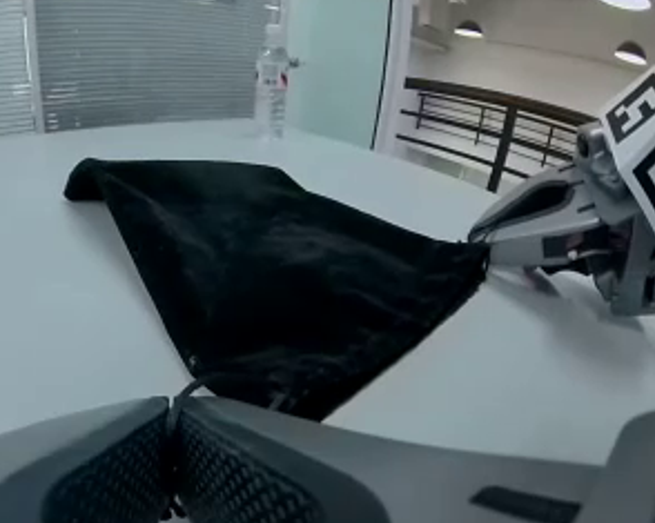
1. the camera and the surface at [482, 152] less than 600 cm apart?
Yes.
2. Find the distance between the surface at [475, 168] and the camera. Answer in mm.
About 2280 mm.
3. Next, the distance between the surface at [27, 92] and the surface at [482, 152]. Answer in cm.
About 280.3 cm.
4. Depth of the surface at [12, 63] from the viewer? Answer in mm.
About 640 mm.
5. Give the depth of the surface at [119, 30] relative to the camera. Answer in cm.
About 87.1 cm.
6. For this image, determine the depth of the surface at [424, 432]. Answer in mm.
About 150 mm.
